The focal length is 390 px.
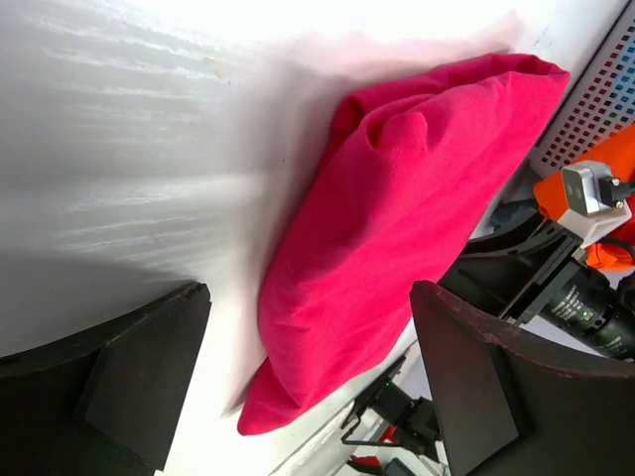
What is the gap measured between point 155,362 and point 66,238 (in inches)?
1.59

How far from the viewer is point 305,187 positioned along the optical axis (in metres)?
0.164

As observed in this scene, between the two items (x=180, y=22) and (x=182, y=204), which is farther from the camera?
(x=182, y=204)

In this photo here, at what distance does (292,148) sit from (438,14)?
0.298 feet

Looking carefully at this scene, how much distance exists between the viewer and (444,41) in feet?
0.601

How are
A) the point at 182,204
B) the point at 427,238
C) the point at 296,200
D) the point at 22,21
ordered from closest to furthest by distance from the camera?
the point at 22,21 → the point at 182,204 → the point at 296,200 → the point at 427,238

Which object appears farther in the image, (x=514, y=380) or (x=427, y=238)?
(x=427, y=238)

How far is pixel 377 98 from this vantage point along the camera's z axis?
6.00 inches

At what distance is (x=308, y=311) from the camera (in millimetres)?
180

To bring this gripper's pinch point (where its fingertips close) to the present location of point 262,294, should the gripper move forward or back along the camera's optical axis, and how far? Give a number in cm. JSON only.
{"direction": "forward", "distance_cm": 3.5}

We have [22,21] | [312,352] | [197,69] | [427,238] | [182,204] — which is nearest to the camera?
[22,21]

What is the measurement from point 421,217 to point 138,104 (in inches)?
6.31

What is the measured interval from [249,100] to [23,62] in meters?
0.057

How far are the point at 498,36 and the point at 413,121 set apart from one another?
151 millimetres

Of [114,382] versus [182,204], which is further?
[182,204]

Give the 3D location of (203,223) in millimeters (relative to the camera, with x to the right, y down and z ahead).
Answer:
(-39, -7, 130)

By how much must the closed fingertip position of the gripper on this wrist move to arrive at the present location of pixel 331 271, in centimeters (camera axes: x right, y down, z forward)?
(1.1, -0.5, 0.9)

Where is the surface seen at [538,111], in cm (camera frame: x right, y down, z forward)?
(13.8, -8.4, 24.4)

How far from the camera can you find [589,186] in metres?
0.319

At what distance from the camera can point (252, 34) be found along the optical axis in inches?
4.06

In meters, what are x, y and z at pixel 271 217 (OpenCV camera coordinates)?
(-0.020, -0.011, 0.158)

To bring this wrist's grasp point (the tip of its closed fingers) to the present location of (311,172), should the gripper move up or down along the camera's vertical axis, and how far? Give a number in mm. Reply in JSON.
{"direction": "up", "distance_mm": 46}

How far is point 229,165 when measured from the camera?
0.124 metres

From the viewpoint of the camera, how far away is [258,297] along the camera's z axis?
188 mm

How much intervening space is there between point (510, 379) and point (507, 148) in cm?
21.0

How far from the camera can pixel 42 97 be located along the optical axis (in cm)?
7.5

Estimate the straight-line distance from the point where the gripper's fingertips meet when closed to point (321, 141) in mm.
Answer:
58
